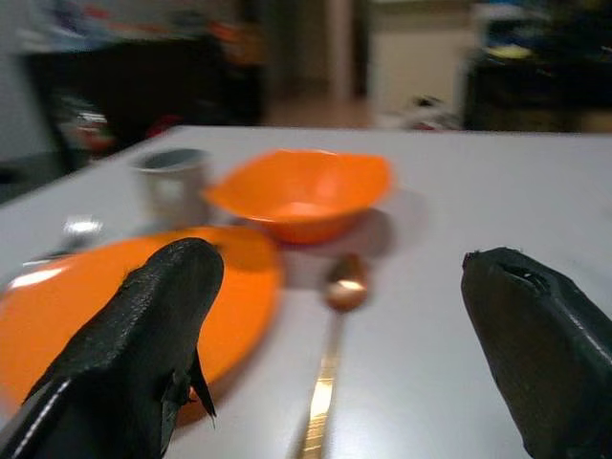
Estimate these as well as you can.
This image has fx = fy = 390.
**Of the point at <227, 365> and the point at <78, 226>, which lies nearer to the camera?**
point at <227, 365>

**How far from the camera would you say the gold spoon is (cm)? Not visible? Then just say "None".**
27.5

